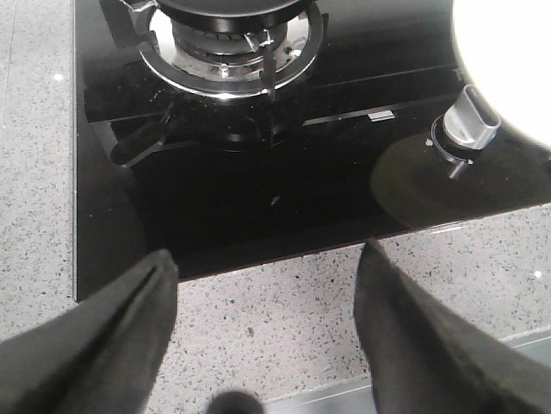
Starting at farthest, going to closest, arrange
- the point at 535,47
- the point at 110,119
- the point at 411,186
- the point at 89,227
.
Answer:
the point at 110,119, the point at 411,186, the point at 89,227, the point at 535,47

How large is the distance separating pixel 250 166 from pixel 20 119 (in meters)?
0.20

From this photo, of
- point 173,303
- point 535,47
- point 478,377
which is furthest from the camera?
point 535,47

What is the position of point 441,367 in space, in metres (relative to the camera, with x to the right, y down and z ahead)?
(0.029, 0.032, 0.075)

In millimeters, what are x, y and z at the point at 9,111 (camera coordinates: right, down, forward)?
(-229, -65, 366)

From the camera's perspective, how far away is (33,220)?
313 millimetres

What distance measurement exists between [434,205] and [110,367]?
0.952 feet

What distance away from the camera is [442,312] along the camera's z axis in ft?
0.28

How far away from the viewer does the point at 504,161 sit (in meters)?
0.34

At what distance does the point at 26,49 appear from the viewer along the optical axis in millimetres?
405

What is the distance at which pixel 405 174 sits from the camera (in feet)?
1.10

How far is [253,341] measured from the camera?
0.27 m

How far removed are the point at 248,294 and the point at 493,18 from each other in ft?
0.77

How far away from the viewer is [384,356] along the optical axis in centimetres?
9.8

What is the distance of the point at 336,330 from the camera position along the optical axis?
277 millimetres

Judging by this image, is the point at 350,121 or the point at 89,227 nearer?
the point at 89,227

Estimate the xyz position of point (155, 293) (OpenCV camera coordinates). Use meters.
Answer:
(-0.027, 0.024, 0.096)

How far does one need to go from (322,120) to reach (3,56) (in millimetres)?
305

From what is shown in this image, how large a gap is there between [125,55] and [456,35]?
0.947 ft

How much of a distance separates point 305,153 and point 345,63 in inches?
4.40

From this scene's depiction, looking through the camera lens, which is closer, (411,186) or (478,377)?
(478,377)

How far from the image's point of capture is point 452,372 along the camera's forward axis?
0.07 metres

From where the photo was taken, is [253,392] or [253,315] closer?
[253,392]
